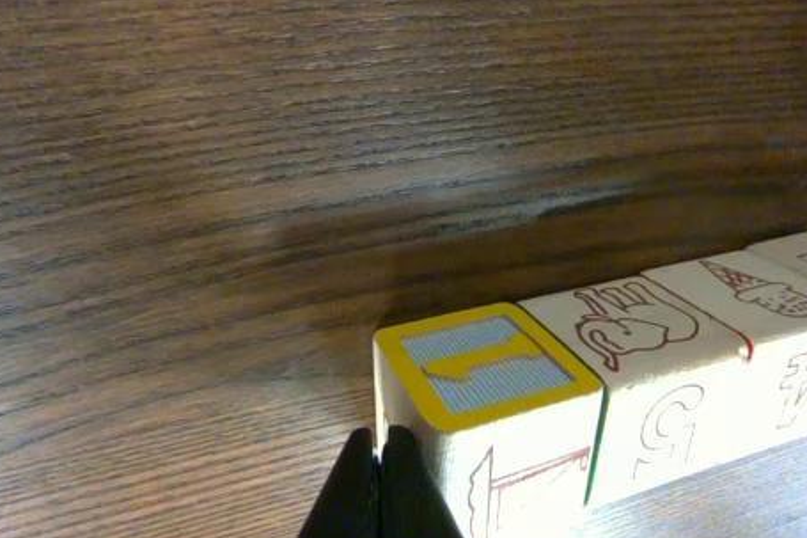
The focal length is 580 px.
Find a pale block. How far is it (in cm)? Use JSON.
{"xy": [665, 356], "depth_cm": 9.6}
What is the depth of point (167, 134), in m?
0.082
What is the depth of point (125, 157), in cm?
8.1
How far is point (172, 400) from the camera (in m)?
0.098
